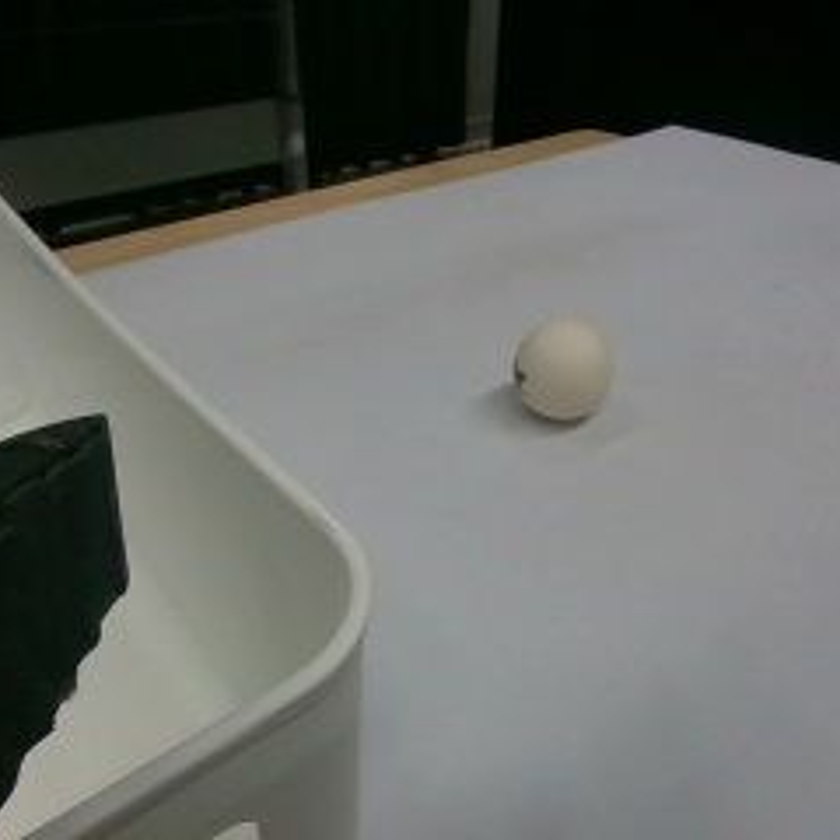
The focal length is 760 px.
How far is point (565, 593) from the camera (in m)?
0.24
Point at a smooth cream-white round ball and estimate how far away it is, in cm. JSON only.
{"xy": [565, 358], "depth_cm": 29.3}
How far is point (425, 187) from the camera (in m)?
0.56
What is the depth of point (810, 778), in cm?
18.7
